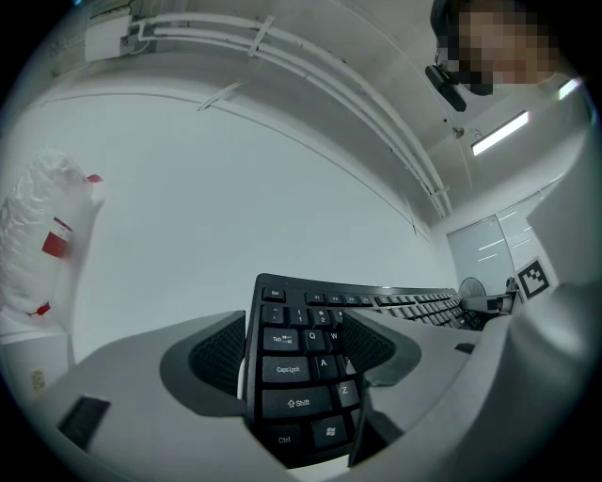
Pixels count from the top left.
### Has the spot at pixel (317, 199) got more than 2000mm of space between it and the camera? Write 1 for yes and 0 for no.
0

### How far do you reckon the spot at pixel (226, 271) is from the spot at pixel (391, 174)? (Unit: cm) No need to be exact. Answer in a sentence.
Going straight from the spot at pixel (226, 271) to the spot at pixel (391, 174) covers 276cm.

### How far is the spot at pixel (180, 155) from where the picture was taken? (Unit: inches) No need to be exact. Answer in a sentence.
The spot at pixel (180, 155) lies at roughly 18in from the camera.

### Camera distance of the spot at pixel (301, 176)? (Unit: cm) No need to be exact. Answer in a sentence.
The distance between the lens and the spot at pixel (301, 176) is 79cm.

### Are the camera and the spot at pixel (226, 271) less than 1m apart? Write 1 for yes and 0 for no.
1

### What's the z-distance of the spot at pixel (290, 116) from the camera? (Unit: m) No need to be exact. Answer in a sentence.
The range from the camera to the spot at pixel (290, 116) is 1.08m.

